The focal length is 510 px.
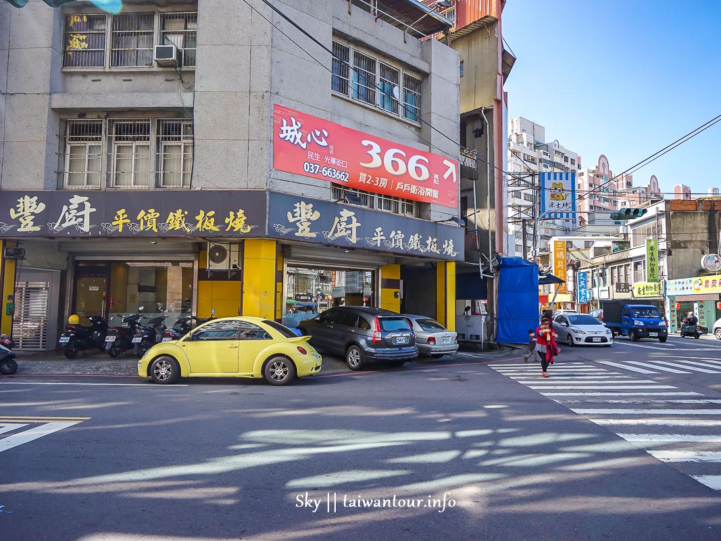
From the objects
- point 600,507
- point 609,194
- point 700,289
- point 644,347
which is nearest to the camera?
point 600,507

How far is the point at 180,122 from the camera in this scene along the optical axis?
16.0m

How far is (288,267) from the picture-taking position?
17.7 metres

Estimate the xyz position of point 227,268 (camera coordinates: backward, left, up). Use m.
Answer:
(-16.64, 4.29, 0.08)

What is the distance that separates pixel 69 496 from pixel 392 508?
288 cm

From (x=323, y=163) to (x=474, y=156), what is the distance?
10796 mm

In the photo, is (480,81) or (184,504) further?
(480,81)

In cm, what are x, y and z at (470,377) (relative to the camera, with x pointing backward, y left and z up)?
(-1296, -281, -273)

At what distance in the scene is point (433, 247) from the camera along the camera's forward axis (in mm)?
19269

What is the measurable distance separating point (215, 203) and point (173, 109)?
359 centimetres

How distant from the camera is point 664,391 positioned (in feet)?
34.3

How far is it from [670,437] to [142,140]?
15.6 meters

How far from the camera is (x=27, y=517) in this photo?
13.8 ft

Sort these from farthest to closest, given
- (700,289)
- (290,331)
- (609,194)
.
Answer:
(609,194), (700,289), (290,331)

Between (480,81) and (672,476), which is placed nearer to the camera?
(672,476)

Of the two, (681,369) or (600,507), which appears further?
(681,369)

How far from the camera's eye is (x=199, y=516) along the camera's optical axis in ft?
13.8

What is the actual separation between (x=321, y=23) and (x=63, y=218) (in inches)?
381

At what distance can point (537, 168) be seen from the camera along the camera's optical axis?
7308 centimetres

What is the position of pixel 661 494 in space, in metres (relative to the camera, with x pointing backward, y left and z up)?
(-4.65, -2.78, -2.07)

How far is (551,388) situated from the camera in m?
10.9

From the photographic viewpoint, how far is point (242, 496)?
15.2 ft

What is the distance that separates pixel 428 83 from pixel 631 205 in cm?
5890
